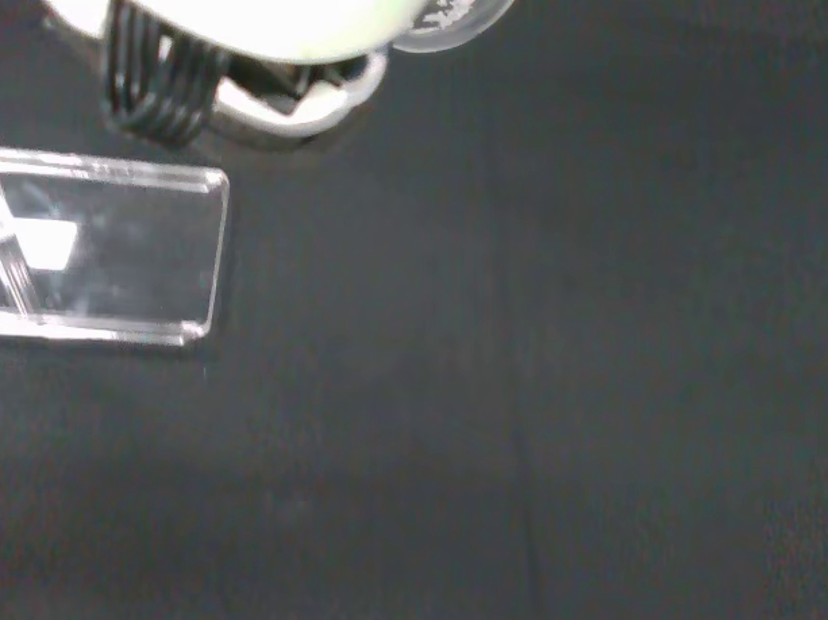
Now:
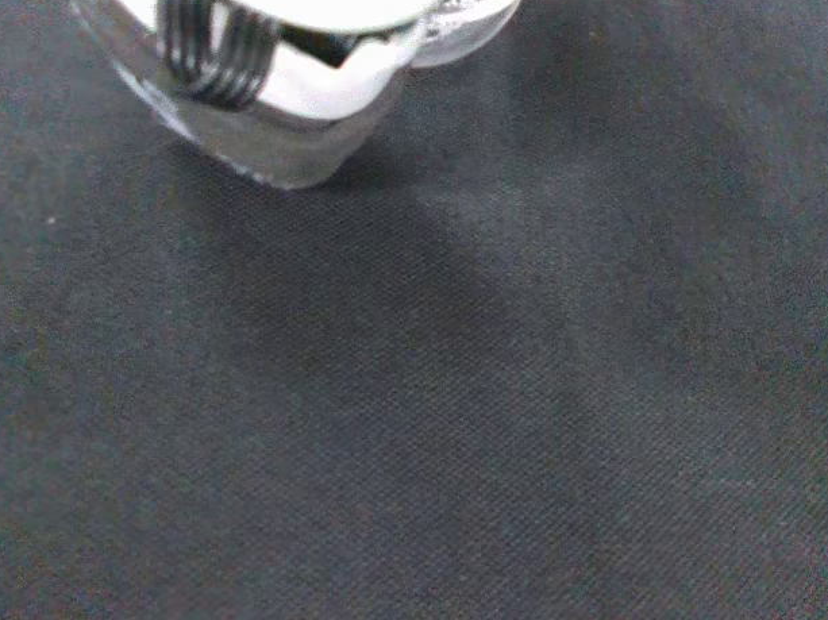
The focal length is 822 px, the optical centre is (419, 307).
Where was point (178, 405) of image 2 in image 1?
[412, 437]
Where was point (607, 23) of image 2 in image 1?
[549, 306]
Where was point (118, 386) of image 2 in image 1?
[395, 431]
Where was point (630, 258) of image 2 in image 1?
[550, 395]
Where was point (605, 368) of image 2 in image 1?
[539, 431]
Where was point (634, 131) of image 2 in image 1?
[556, 349]
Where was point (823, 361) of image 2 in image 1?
[613, 431]
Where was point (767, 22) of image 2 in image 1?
[612, 303]
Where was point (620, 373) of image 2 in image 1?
[544, 433]
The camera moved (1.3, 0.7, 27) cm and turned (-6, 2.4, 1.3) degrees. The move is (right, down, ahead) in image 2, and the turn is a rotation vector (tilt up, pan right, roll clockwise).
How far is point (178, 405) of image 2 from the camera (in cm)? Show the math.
Same point in image 1: (412, 437)
Lens distortion: small
Corrected for the turn = (412, 437) rotated by (6, -2.4, -1.3) degrees = (380, 350)
Disparity in x = 380 - 178 = 202 px
Pixels from centre = 380 - 419 = -39 px
Depth = (focal length * move right - pixels from centre * move ahead) / disparity = (822 * 1.3 - (-39) * 27) / 202 = (1068.6 - (-1053)) / 202 = 2121.6 / 202 = 10.5 cm
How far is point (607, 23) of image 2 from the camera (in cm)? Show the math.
Same point in image 1: (549, 306)
Lens distortion: small
Corrected for the turn = (549, 306) rotated by (6, -2.4, -1.3) degrees = (514, 217)
Disparity in y = 217 - 23 = 194 px
Pixels from centre = 217 - 307 = -90 px
Depth = (focal length * move down - pixels from centre * move ahead) / disparity = (822 * 0.7 - (-90) * 27) / 194 = (575.4 - (-2430)) / 194 = 3005.4 / 194 = 15.5 cm
